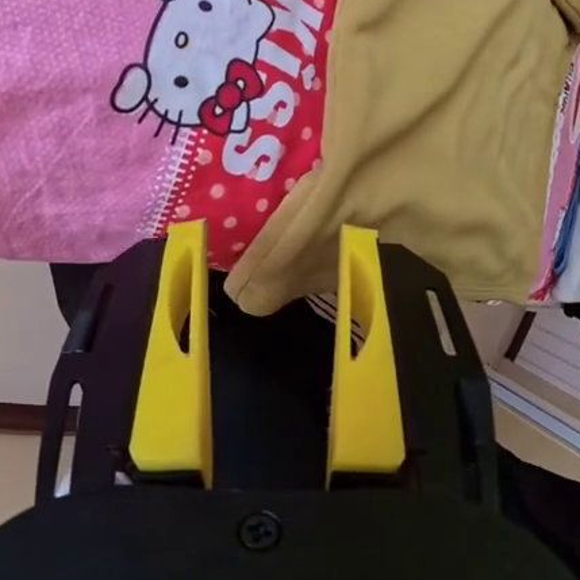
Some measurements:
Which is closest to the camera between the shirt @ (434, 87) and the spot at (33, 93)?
the spot at (33, 93)
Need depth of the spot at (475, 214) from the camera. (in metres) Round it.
0.34 m
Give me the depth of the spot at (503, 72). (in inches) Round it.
12 in
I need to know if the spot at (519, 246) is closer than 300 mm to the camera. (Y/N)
N
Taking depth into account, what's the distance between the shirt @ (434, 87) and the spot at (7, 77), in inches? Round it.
11 in
